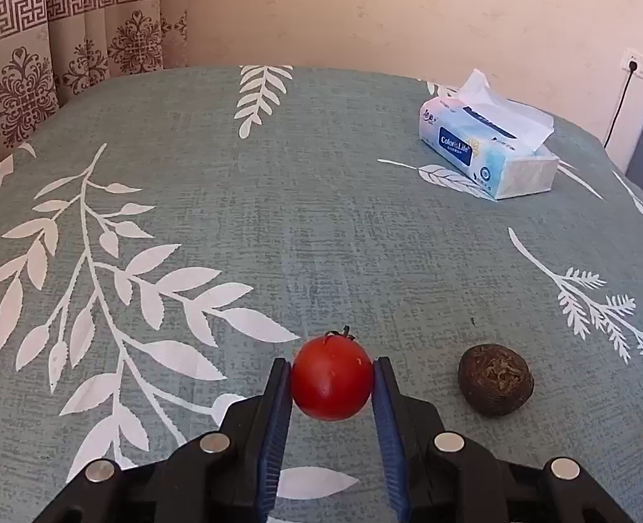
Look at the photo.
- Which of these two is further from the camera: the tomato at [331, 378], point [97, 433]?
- point [97, 433]
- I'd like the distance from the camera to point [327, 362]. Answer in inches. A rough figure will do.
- 4 in
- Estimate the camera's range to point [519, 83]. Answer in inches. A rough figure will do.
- 41 in
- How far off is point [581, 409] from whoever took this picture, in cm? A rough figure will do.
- 17 cm
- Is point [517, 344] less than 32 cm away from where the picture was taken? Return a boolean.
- true
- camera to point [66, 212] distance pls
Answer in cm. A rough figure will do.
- 24 cm
